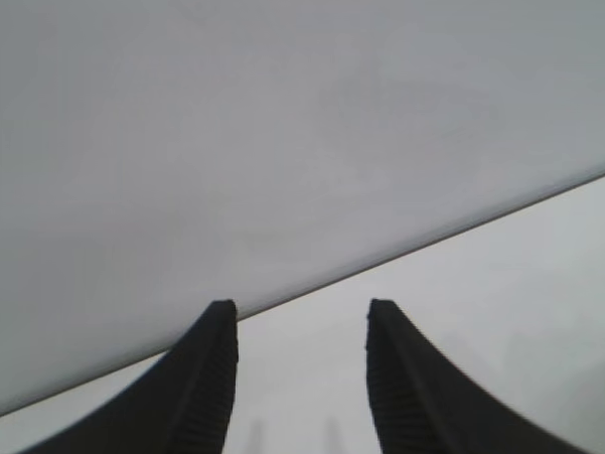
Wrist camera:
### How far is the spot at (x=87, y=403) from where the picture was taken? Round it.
From the lens, the spot at (x=87, y=403) is about 30 centimetres away.

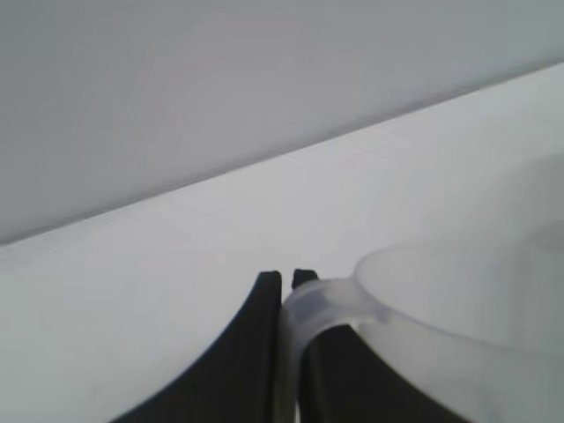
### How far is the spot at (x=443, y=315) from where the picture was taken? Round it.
From the lens, the spot at (x=443, y=315) is about 21 centimetres away.

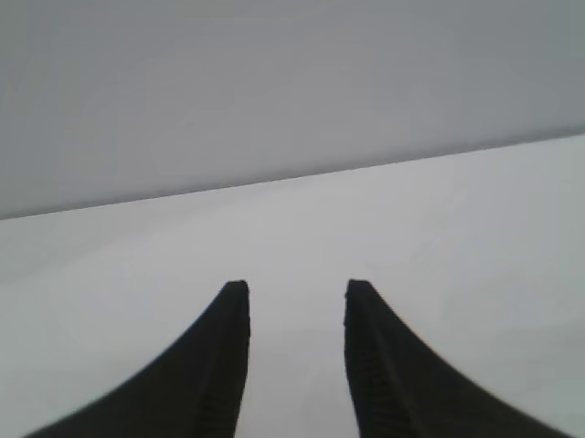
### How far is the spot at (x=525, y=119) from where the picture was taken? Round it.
From the lens, the spot at (x=525, y=119) is about 38 centimetres away.

